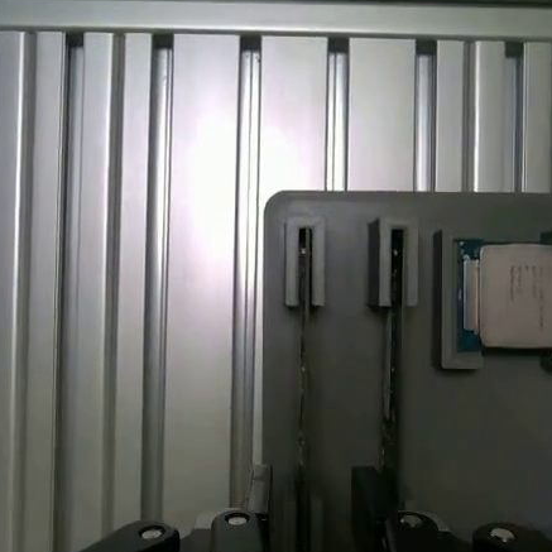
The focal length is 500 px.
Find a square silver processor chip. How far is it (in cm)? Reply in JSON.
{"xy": [526, 278], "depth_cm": 20.0}
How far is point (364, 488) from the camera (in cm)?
13.0
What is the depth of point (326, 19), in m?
0.224
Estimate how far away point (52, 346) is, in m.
0.222
